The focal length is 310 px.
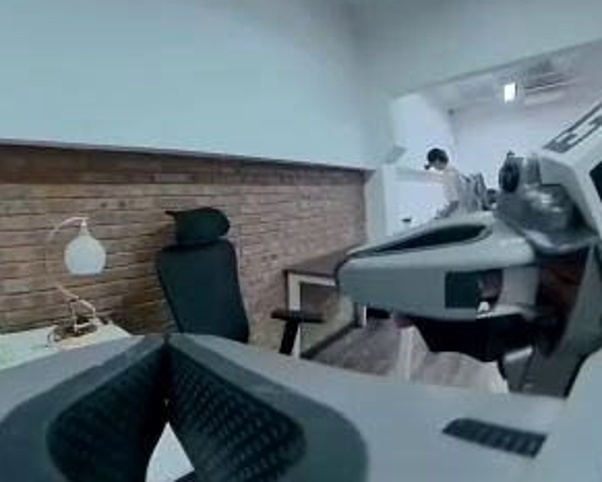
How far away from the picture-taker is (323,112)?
2269 mm

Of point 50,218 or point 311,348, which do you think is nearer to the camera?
point 50,218

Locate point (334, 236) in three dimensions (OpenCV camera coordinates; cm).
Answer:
(26.7, -3.2, 268.3)

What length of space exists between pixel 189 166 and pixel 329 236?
1.465m

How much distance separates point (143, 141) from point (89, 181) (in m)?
0.274

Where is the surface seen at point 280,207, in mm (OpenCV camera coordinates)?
(-127, -211, 2057)

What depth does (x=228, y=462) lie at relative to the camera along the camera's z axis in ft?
0.276

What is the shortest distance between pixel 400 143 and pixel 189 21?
2.360m

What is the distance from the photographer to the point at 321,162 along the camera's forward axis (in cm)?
223.0

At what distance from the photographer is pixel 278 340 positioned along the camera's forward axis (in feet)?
6.948

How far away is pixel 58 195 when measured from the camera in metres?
0.897

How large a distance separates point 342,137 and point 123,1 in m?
1.900

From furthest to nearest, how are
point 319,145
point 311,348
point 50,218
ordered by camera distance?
point 311,348 > point 319,145 > point 50,218

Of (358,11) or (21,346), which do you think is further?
(358,11)

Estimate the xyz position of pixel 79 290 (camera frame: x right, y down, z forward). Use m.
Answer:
(-0.818, 0.226, 0.995)

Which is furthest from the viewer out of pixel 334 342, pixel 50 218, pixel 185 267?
pixel 334 342

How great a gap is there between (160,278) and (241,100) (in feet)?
3.348

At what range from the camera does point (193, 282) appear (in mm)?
1230

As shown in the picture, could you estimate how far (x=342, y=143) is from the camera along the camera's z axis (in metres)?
2.506

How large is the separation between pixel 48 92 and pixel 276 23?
160.7 centimetres

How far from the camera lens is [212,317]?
1287mm

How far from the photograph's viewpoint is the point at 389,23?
108.25 inches

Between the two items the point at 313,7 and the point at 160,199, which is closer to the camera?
the point at 160,199
